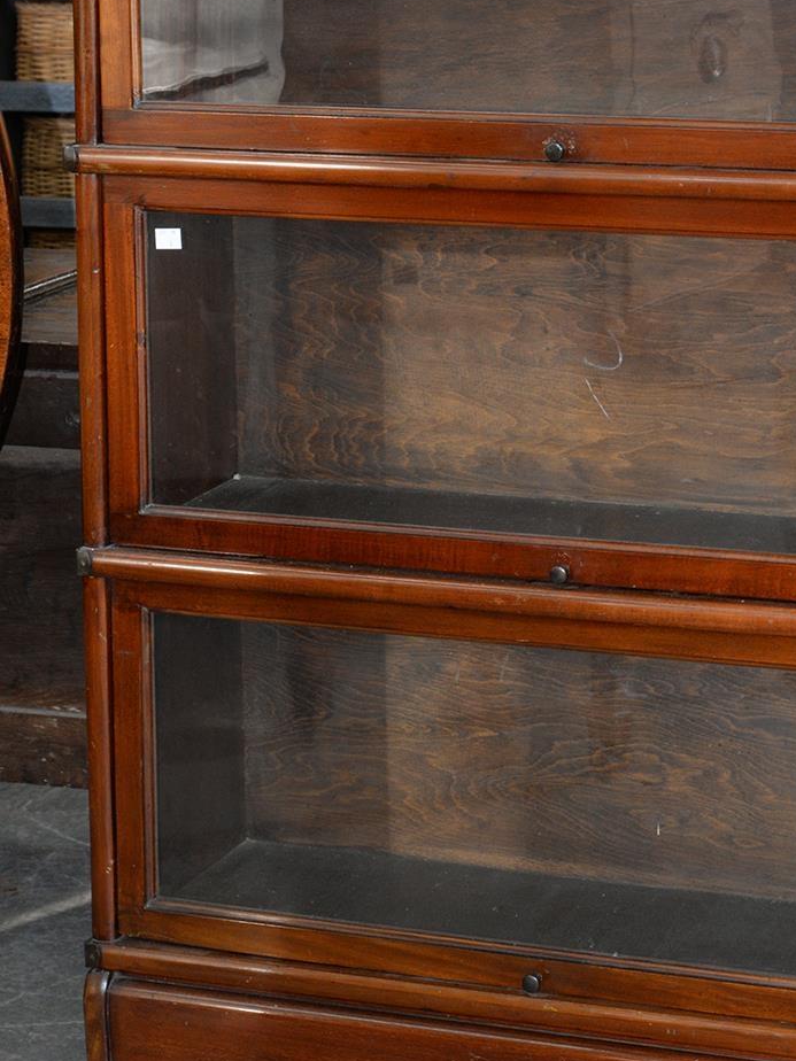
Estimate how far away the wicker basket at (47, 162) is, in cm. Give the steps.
Opposite edges: (49, 117), (48, 196)
Real size ≈ 18.3 cm
Apparent size = √((49 - 48)² + (196 - 117)²) = 79 px
Focal length ≈ 2390 px
Distance = focal length · real size / apparent size = 2390 · 18.3 / 79 = 553.6 cm
